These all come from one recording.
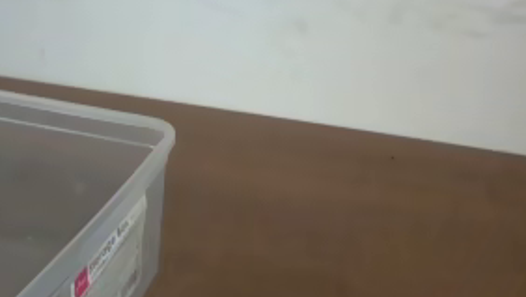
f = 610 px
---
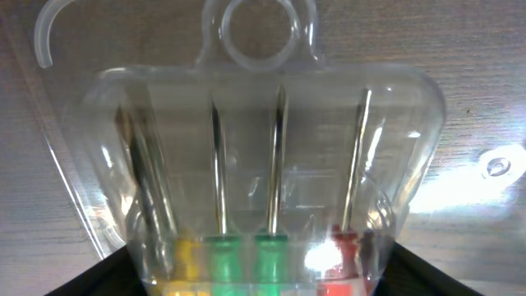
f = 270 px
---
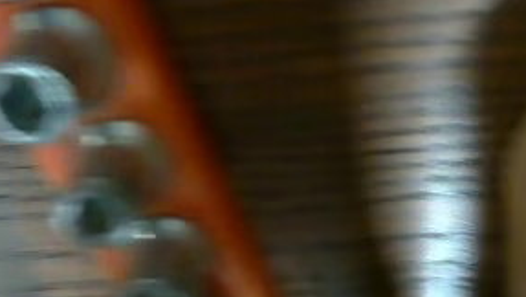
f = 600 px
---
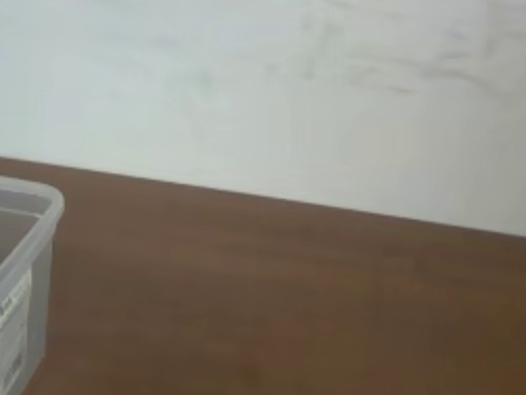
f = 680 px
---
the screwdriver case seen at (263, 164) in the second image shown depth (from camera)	125 millimeters
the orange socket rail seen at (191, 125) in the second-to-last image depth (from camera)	72 millimeters
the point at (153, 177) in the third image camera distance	72 millimeters
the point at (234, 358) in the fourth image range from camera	403 millimeters
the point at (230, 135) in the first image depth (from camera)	590 millimeters
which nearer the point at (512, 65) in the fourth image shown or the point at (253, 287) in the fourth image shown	The point at (253, 287) in the fourth image shown
